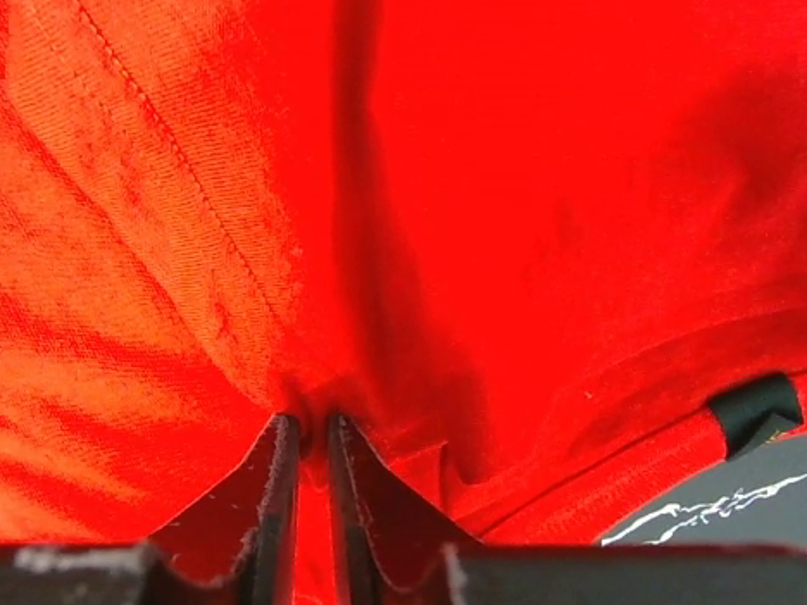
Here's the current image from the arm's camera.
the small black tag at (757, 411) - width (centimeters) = 1.7
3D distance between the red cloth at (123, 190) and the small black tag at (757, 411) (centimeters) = 14.5
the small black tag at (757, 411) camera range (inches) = 6.0
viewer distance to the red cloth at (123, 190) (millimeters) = 125
